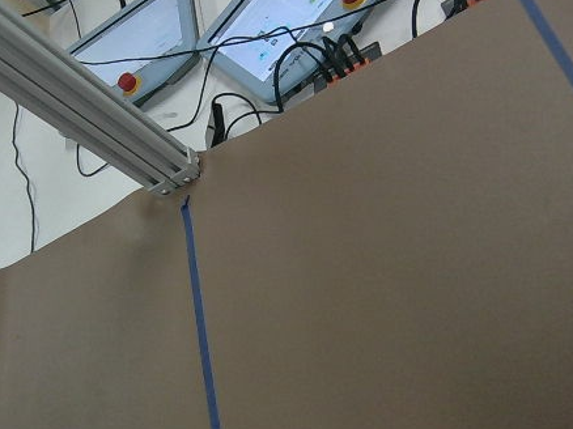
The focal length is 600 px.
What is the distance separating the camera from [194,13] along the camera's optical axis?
3.195 ft

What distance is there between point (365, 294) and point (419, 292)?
47mm

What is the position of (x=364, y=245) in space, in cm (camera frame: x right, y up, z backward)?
(7.0, -2.8, -54.9)

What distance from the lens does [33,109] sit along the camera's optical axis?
0.556 m

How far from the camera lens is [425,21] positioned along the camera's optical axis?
74.7 cm

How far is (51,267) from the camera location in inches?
29.94

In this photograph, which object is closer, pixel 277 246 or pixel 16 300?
pixel 277 246

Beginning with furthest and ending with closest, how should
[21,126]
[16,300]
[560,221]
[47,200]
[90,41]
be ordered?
[21,126] > [90,41] > [47,200] > [16,300] > [560,221]

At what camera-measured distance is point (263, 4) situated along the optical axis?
2.881 ft

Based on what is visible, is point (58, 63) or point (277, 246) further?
point (277, 246)

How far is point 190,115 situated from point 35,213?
0.337 meters

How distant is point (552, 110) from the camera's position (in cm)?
51.2

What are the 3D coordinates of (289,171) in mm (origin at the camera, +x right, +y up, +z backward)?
(3, 44, -626)

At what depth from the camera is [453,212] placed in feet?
1.701

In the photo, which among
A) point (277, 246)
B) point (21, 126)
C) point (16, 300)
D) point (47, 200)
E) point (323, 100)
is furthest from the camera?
point (21, 126)

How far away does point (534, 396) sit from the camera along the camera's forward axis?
43.1 centimetres

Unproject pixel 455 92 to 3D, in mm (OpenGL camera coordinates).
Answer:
(154, 112, -566)

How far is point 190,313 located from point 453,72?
34.7 cm

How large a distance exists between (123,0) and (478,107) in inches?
31.48

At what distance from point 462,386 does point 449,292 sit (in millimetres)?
74

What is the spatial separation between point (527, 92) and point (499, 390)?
25.2 cm

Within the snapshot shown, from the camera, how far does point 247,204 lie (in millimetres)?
637

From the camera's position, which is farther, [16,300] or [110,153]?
[16,300]
